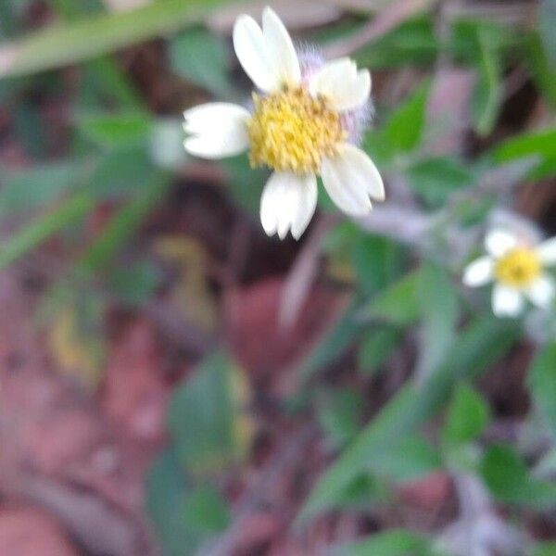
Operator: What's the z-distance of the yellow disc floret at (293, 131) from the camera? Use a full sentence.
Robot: The distance from the camera to the yellow disc floret at (293, 131) is 83 mm.
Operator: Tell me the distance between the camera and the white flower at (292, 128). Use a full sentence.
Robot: The distance between the lens and the white flower at (292, 128) is 83 mm.
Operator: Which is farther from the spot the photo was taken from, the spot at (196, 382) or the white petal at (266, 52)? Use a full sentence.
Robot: Looking at the spot at (196, 382) and the white petal at (266, 52), the one further back is the spot at (196, 382).
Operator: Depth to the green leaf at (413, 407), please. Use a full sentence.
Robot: The green leaf at (413, 407) lies at roughly 120 mm from the camera.
